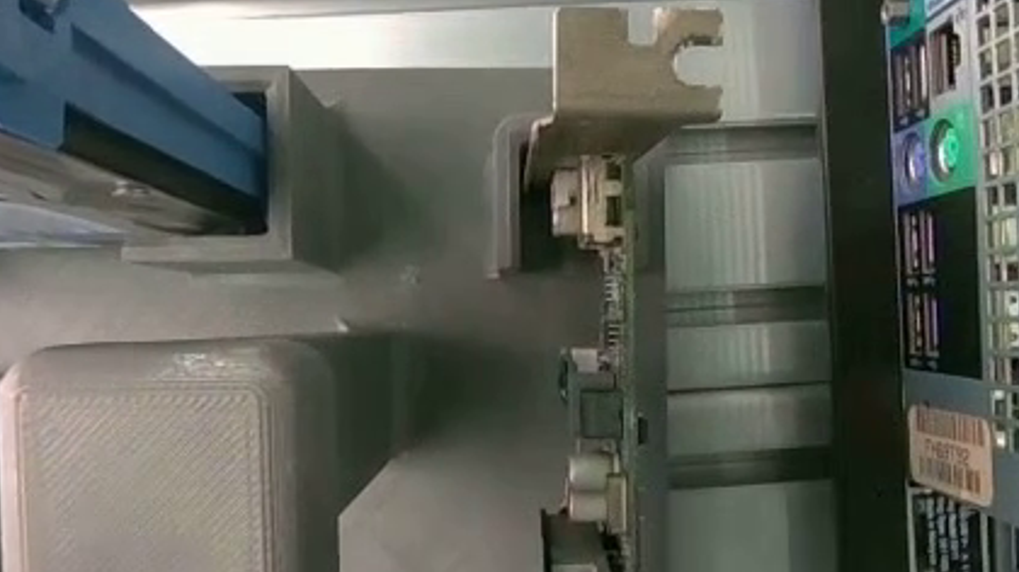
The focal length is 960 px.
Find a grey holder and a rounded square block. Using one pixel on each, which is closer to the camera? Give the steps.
Grey holder: pixel (304, 178), depth ≈ 19.5 cm
Rounded square block: pixel (163, 495), depth ≈ 8.6 cm
Comparison: 8.6 < 19.5
Closer to the camera: rounded square block
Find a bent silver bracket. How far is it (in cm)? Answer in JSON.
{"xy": [636, 73], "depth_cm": 10.6}
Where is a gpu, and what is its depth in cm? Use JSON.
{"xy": [595, 490], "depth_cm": 15.7}
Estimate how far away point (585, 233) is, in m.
0.149
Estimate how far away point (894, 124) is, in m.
0.213
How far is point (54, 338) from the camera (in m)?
0.222
